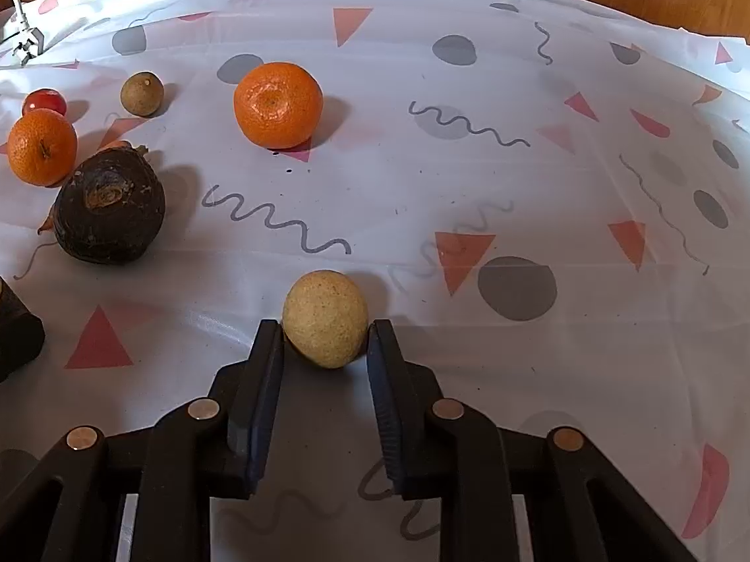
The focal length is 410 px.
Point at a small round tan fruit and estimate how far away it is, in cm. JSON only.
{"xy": [323, 315], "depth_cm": 10.8}
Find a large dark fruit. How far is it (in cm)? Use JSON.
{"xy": [111, 202], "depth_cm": 13.6}
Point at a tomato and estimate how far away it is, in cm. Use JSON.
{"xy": [45, 98], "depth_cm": 19.8}
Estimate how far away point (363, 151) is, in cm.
18.7
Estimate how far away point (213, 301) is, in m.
0.13
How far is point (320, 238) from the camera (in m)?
0.15
